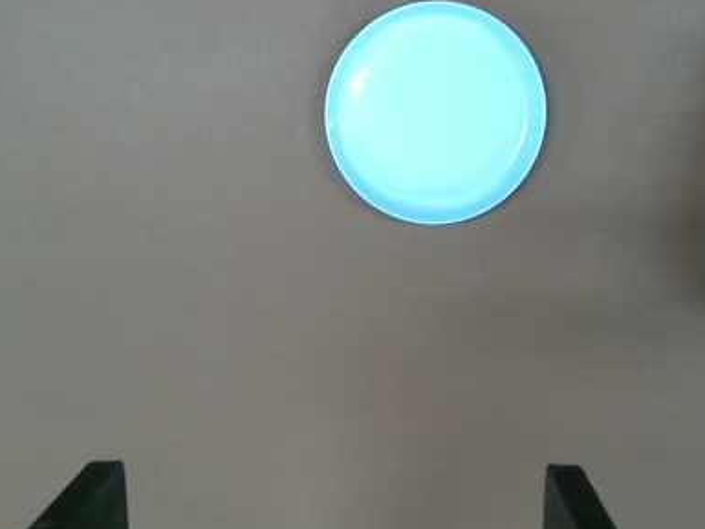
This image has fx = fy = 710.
**Give me the depth of the point at <389, 259>. Answer in centimeters.**
63.8 cm

**How far back from the lens is the point at <275, 264>, in centimeters?**
64.7 cm

**What's the z-distance of the point at <385, 152> from the camera, in centimeters?**
61.2 cm

**Checking: how far is the point at <389, 259> from the point at <458, 182>, in centimeters?**
9.3 cm

**What is the depth value of the point at <255, 103>, in centimeters?**
61.9 cm

**From where this photo was taken, how far away is the point at <458, 182>, in centimeters?**
61.3 cm

**the depth at the point at <167, 480>, in centimeters?**
70.0 cm

